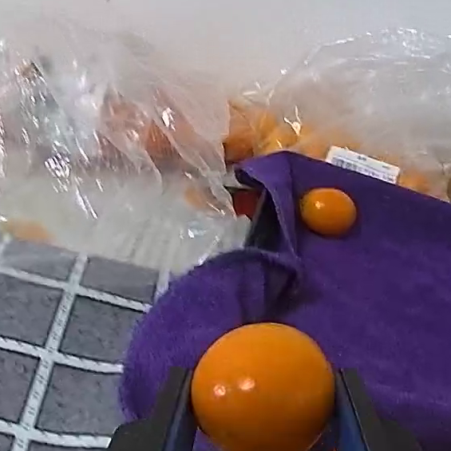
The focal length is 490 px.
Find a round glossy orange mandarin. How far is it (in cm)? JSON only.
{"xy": [263, 381], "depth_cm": 10.2}
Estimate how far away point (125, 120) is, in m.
0.289
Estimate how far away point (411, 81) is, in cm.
39.0
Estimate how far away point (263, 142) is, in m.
0.383
